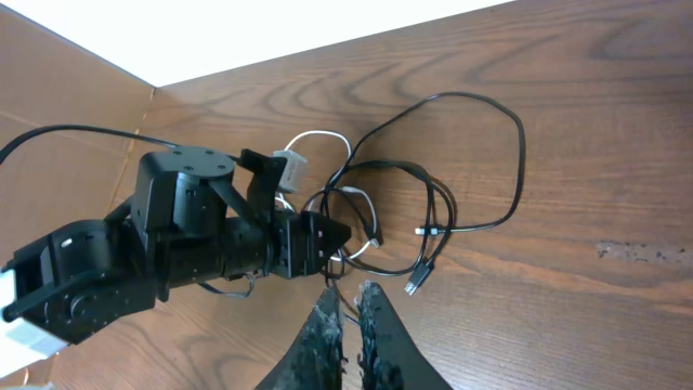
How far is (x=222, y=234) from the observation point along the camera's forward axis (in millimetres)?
315

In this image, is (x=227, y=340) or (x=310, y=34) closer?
(x=227, y=340)

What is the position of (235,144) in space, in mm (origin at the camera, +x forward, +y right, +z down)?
(696, -213, -96)

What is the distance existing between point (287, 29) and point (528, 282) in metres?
0.539

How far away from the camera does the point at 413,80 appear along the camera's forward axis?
0.497 m

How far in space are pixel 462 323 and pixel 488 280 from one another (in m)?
0.053

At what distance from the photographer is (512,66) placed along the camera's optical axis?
16.55 inches

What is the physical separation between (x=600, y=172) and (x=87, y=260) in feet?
1.478

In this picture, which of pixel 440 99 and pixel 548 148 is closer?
pixel 548 148

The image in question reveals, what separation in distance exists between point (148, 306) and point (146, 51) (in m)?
0.749

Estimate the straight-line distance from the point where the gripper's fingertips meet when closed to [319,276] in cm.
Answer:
40.5

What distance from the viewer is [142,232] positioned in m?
0.271

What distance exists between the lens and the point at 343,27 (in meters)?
0.573

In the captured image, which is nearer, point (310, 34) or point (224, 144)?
point (310, 34)

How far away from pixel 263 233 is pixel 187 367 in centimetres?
39.4

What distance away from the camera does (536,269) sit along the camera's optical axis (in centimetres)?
34.6

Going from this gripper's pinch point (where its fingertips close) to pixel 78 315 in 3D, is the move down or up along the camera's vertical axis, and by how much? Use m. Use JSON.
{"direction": "down", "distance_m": 0.049}

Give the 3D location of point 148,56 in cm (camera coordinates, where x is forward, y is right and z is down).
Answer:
(83.5, -46.5, -32.7)

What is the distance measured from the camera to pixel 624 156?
1.088ft

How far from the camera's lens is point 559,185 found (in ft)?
1.167

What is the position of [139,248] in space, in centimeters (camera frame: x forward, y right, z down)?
(27.9, -16.3, 4.4)

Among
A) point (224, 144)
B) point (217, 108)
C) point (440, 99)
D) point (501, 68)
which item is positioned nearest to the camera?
point (501, 68)

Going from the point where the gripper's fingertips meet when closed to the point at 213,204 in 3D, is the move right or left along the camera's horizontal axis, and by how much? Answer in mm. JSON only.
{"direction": "left", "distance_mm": 104}

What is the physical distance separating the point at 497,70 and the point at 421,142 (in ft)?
0.408

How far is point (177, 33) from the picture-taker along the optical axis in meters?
0.707

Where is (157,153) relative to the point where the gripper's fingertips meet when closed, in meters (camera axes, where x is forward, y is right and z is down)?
(0.184, -0.148, -0.067)

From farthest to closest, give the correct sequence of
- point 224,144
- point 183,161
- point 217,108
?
point 217,108, point 224,144, point 183,161
